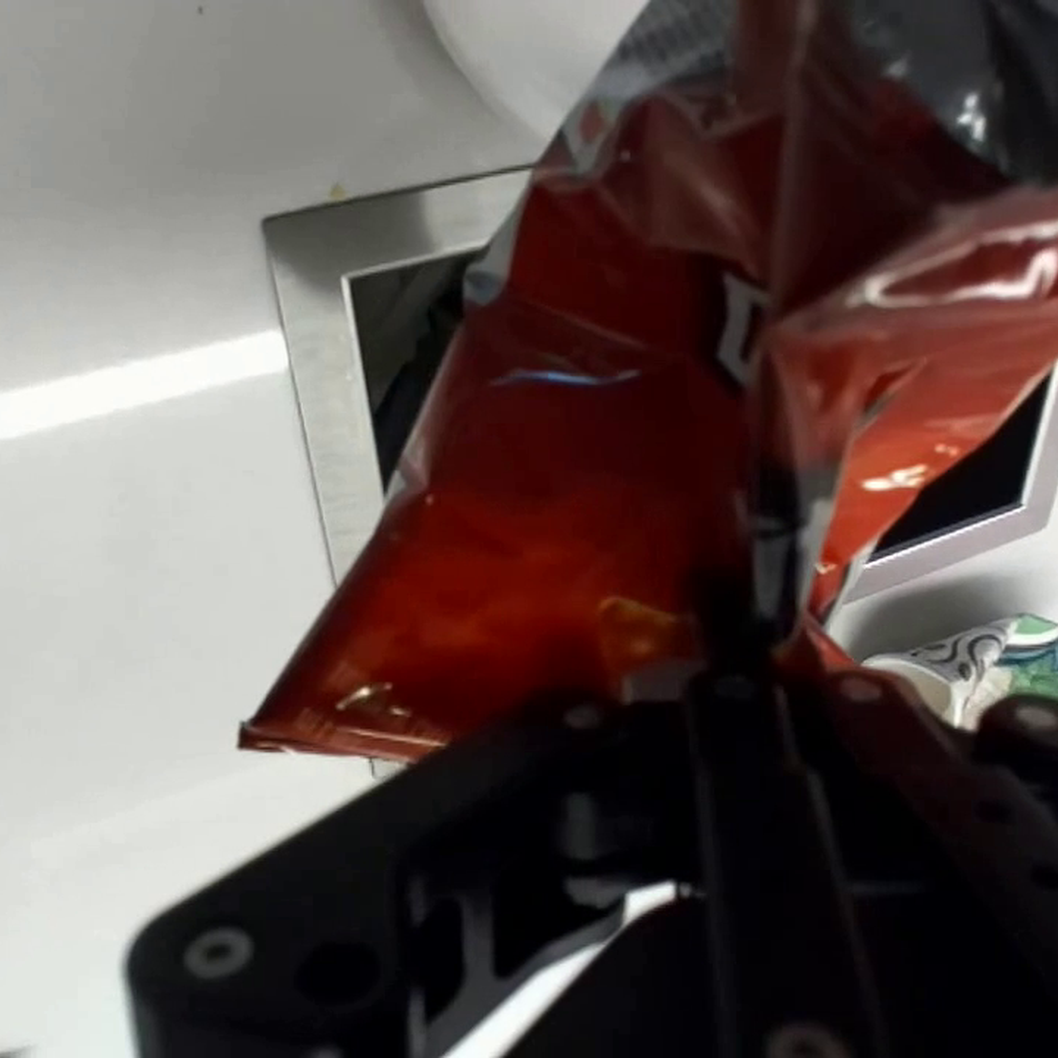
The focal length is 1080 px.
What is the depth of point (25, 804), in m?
0.30
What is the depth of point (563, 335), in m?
0.14
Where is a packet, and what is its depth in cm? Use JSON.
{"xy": [860, 188], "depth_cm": 11.3}
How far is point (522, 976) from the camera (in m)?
0.11
